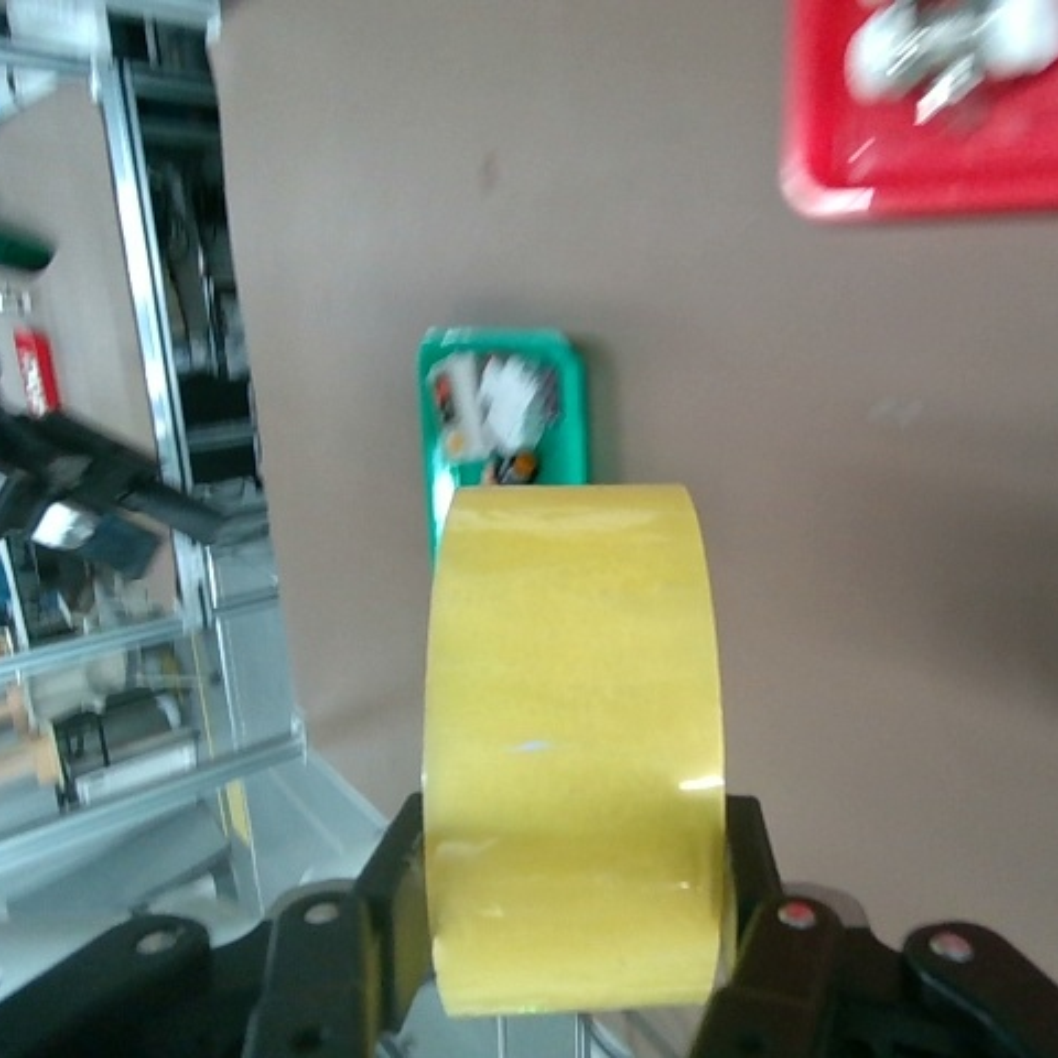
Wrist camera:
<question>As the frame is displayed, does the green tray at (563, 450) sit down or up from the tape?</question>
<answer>Up.</answer>
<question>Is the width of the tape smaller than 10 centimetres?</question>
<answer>Yep.</answer>
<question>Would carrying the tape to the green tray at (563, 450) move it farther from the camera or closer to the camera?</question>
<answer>Farther.</answer>
